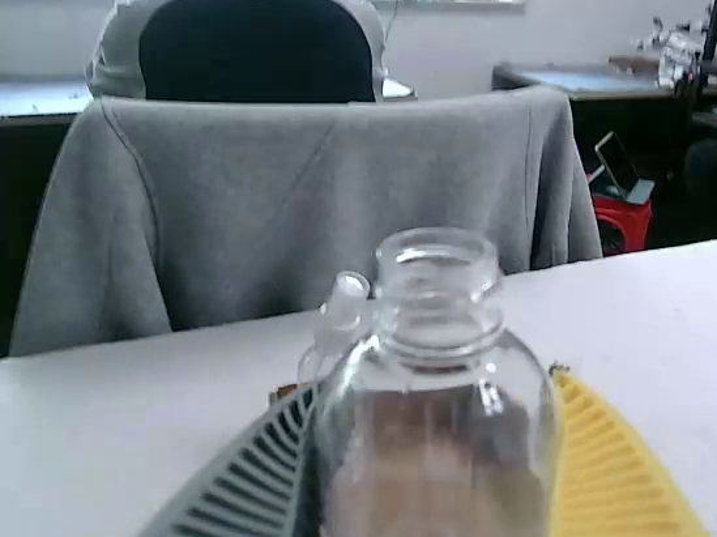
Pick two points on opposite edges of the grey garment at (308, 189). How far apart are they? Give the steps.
Actual size ≈ 52.8 cm
Opposite edges: (37, 230), (576, 149)
Size in pixels = √((576 - 37)² + (230 - 149)²) = 545 px
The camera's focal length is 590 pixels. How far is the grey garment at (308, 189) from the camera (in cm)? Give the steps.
Depth = focal length × actual size / size in pixels = 590 × 52.8 / 545 = 57.2 cm
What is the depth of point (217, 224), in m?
0.549
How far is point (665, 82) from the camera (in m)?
2.025
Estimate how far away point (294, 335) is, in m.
0.546
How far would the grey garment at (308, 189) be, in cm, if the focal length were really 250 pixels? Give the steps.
Depth = focal length × actual size / size in pixels = 250 × 52.8 / 545 = 24.2 cm
